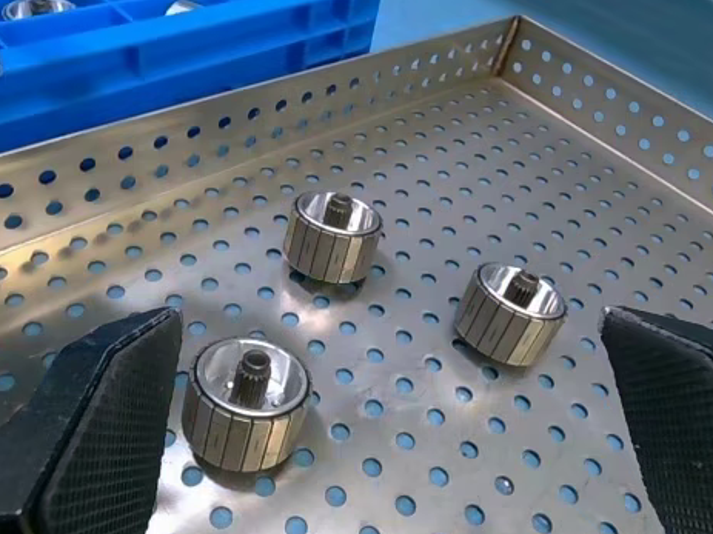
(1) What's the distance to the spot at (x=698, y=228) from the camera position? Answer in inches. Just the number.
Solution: 12.2
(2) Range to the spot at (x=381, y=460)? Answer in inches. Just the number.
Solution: 7.6
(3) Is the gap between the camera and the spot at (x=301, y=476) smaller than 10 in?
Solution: Yes
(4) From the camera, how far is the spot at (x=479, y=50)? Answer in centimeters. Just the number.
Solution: 35.9
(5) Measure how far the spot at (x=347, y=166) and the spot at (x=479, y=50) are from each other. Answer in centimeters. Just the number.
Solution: 13.0
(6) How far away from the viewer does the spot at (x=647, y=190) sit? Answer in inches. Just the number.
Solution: 12.8
